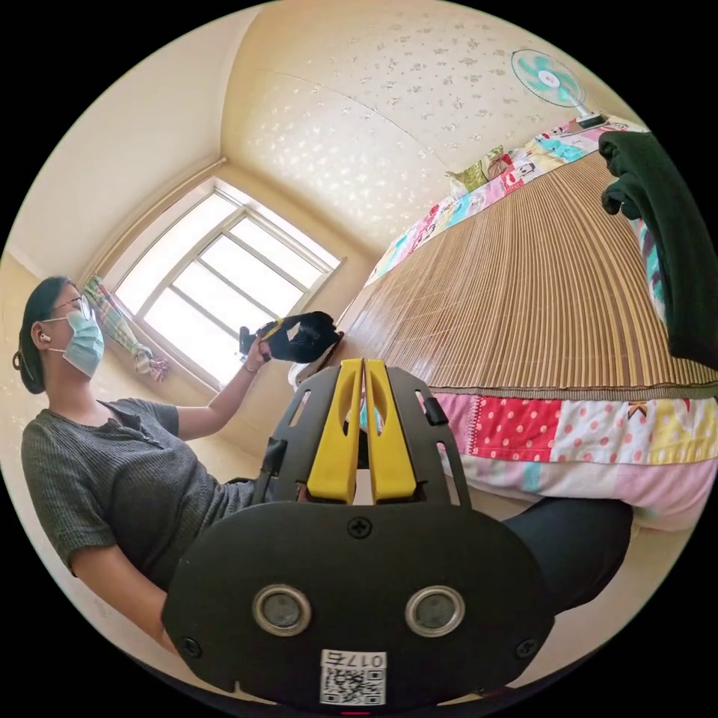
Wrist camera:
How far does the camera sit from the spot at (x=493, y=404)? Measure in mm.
245 mm
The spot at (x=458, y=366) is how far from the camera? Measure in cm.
34.2 cm
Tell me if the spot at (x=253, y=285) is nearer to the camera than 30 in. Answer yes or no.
No
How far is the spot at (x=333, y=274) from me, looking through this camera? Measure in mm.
2170 mm
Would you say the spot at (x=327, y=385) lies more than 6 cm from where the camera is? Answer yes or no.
Yes
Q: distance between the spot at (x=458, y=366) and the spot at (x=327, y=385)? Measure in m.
0.310 m
